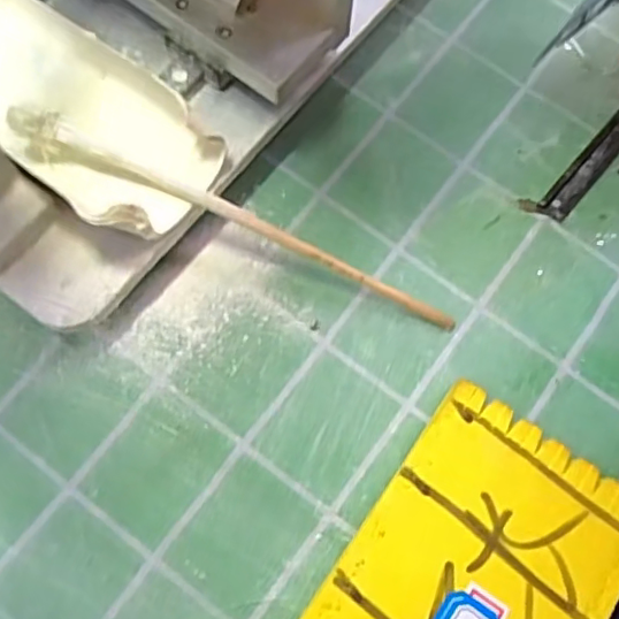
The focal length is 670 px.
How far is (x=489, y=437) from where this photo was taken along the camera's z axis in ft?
0.738

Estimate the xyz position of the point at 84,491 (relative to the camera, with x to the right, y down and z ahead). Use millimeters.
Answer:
(-77, 62, 227)

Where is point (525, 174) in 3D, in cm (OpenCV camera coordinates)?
(8.9, -5.6, 27.4)

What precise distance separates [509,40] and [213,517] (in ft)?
0.770

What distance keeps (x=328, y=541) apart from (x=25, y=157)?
0.557 ft

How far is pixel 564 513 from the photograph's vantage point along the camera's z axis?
0.715 ft

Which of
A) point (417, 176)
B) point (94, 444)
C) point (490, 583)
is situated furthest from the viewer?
point (417, 176)

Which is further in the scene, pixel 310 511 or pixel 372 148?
pixel 372 148

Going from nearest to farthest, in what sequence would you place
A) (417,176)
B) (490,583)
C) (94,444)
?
(490,583) < (94,444) < (417,176)

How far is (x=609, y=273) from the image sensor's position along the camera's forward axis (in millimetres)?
260

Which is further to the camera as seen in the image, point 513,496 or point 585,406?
point 585,406

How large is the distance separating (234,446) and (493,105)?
17.8cm

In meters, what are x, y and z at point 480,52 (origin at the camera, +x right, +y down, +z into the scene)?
(0.075, -0.112, 0.292)

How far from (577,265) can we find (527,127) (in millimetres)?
64

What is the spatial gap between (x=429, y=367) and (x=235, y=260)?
8.4 cm

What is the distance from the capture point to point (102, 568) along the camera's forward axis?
218mm

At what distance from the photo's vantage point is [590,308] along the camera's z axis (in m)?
0.255

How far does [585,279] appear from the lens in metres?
0.259

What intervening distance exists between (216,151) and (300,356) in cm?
7.9

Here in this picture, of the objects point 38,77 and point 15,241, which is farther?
point 38,77

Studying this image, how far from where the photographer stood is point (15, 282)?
229 mm

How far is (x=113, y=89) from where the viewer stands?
248 mm

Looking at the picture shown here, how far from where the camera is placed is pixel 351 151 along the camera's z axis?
0.273 m
